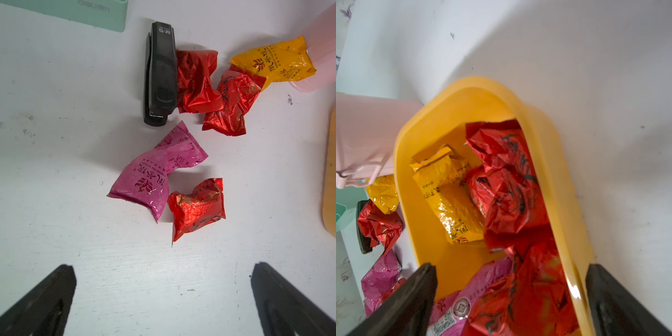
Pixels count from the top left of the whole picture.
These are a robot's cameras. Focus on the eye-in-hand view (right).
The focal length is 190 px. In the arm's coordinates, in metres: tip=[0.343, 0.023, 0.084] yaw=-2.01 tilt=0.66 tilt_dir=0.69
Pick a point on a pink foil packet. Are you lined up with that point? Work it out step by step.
Pink foil packet: pixel (469, 294)
Spot straight below the gripper: (561, 215)
Gap right in the image ≈ -0.055 m
Gap up in the image ≈ -0.060 m
Image right, in the arm's axes = (cos(yaw), sin(yaw)) = (cos(-2.01), sin(-2.01)) = (-0.425, -0.905)
Image up, in the arm's axes = (-sin(yaw), cos(yaw)) = (0.905, -0.425)
Move = gap right * image right + gap up * image up = -0.055 * (-0.425, -0.905) + (-0.060) * (0.905, -0.425) = (-0.031, 0.075) m
Target = tip + move = (0.343, 0.023) + (-0.031, 0.075) = (0.312, 0.098) m
Distance to move = sqrt((-0.031)^2 + 0.075^2) = 0.081 m
Lined up (within 0.02 m)? 0.081 >= 0.02, so no
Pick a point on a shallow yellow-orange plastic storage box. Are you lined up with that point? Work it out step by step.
Shallow yellow-orange plastic storage box: pixel (440, 95)
Spot straight below the gripper: (561, 215)
Gap right in the image ≈ -0.065 m
Gap up in the image ≈ 0.087 m
Image right, in the arm's axes = (cos(yaw), sin(yaw)) = (cos(-2.01), sin(-2.01)) = (-0.425, -0.905)
Image up, in the arm's axes = (-sin(yaw), cos(yaw)) = (0.905, -0.425)
Move = gap right * image right + gap up * image up = -0.065 * (-0.425, -0.905) + 0.087 * (0.905, -0.425) = (0.106, 0.022) m
Target = tip + move = (0.343, 0.023) + (0.106, 0.022) = (0.449, 0.045) m
Distance to move = sqrt(0.106^2 + 0.022^2) = 0.108 m
Lined up (within 0.02 m)? 0.108 >= 0.02, so no
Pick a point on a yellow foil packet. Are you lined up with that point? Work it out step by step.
Yellow foil packet: pixel (449, 203)
Spot straight below the gripper: (561, 215)
Gap right in the image ≈ -0.085 m
Gap up in the image ≈ 0.005 m
Image right, in the arm's axes = (cos(yaw), sin(yaw)) = (cos(-2.01), sin(-2.01)) = (-0.425, -0.905)
Image up, in the arm's axes = (-sin(yaw), cos(yaw)) = (0.905, -0.425)
Move = gap right * image right + gap up * image up = -0.085 * (-0.425, -0.905) + 0.005 * (0.905, -0.425) = (0.041, 0.075) m
Target = tip + move = (0.343, 0.023) + (0.041, 0.075) = (0.384, 0.098) m
Distance to move = sqrt(0.041^2 + 0.075^2) = 0.085 m
Lined up (within 0.02 m)? 0.085 >= 0.02, so no
